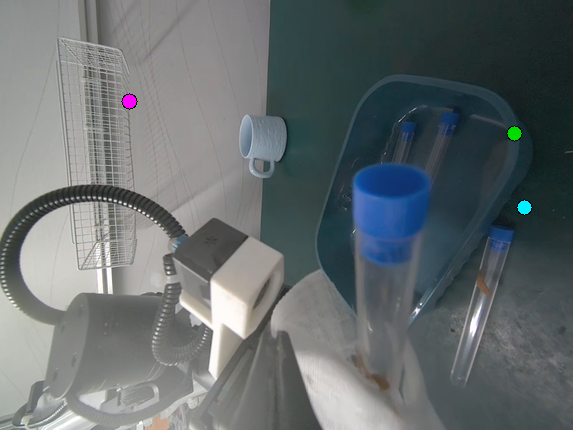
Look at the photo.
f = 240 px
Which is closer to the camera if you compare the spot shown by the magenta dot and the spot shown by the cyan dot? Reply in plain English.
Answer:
The spot shown by the cyan dot, it seems.
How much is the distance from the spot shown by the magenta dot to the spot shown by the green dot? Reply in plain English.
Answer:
25.4 inches or so.
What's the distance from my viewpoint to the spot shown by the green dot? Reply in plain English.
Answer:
6.6 inches, roughly.
